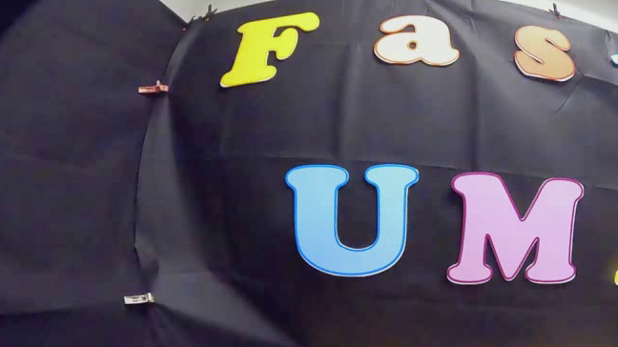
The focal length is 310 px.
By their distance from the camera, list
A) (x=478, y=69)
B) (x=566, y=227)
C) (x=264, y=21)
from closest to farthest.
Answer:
(x=566, y=227), (x=478, y=69), (x=264, y=21)

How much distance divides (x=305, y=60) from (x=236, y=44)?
0.973 ft

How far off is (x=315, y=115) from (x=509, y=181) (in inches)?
21.69

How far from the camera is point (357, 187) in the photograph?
76.4 centimetres

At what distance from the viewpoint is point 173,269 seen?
81.4 centimetres

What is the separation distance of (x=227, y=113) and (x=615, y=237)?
47.57 inches

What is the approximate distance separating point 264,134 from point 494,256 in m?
0.725

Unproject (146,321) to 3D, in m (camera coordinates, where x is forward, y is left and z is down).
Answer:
(0.677, 0.489, 0.418)

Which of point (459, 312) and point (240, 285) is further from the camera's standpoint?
point (240, 285)

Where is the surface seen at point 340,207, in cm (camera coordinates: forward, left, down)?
(76.8, -8.1, 9.7)

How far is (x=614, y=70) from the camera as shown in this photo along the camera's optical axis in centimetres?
56.4

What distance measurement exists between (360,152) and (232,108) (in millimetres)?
443

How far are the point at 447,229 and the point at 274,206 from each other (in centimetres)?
46.3

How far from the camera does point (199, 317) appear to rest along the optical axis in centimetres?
77.9

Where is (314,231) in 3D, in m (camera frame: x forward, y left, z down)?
(0.778, -0.012, 0.168)

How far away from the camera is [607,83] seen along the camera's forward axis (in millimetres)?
569

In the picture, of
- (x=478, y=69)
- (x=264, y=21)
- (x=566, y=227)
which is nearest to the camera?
(x=566, y=227)

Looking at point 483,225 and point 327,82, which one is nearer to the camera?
point 483,225

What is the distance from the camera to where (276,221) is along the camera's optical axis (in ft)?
2.704

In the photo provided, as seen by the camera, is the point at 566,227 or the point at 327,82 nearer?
the point at 566,227

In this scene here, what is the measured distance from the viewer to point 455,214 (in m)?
0.669

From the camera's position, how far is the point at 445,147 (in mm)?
712

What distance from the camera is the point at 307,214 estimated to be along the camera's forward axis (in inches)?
31.17
